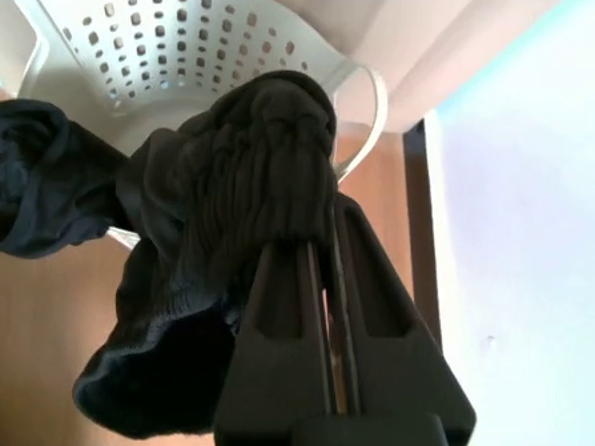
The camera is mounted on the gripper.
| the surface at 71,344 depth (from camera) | 72.1 cm. |
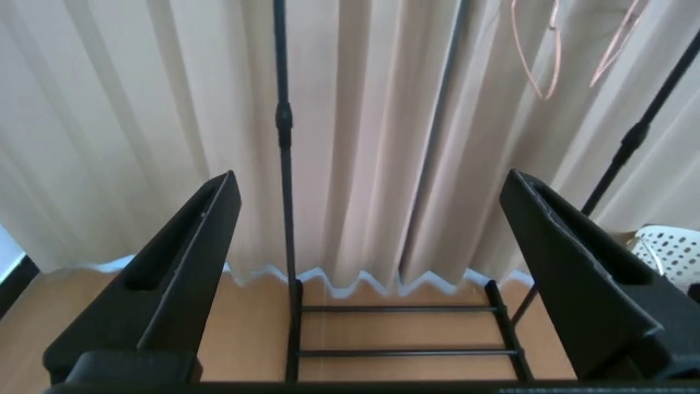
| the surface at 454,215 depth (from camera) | 121.0 cm. |
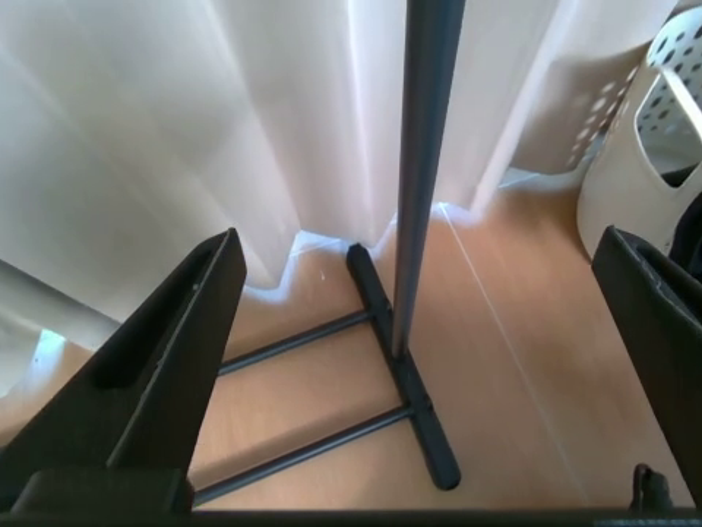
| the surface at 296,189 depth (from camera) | 72.2 cm. |
